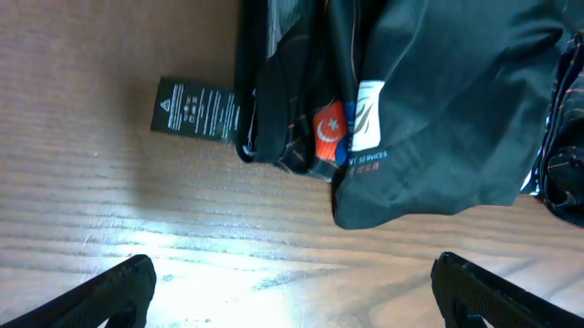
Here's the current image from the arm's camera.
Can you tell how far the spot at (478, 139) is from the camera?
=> 7.7 inches
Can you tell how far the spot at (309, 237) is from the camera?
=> 7.7 inches
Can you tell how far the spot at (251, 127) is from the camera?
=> 6.6 inches
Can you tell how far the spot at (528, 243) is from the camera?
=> 10.3 inches
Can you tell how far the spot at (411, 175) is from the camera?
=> 7.2 inches
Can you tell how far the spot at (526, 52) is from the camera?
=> 8.3 inches
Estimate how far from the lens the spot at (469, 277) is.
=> 3.0 inches
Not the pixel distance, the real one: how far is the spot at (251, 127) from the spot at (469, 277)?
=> 4.9 inches
